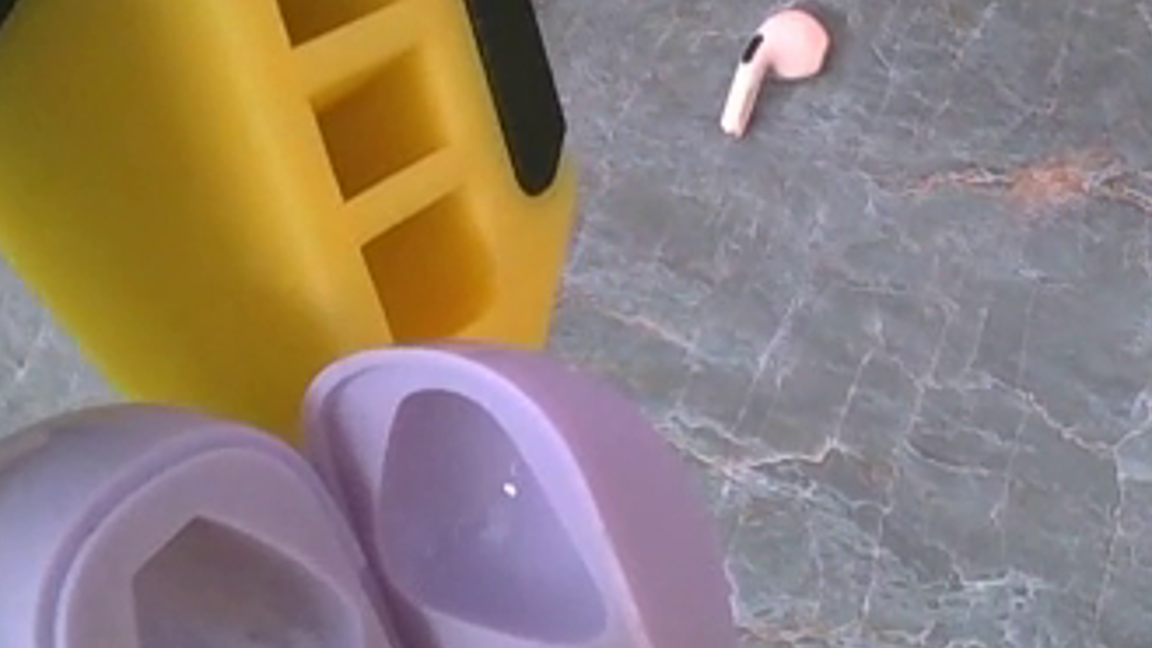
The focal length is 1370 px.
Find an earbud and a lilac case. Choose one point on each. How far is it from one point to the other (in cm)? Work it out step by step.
Earbud: at (786, 50), depth ≈ 31.5 cm
Lilac case: at (225, 646), depth ≈ 8.2 cm
Gap across the image ≈ 8.6 cm
Depth gap = 31.5 − 8.2 = 23.3 cm
Total distance = √(gap across the image² + depth gap²) = √(8.6² + 23.3²) = 24.8 cm
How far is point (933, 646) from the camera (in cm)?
26.5
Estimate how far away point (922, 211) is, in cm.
29.9
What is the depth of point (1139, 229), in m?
0.280
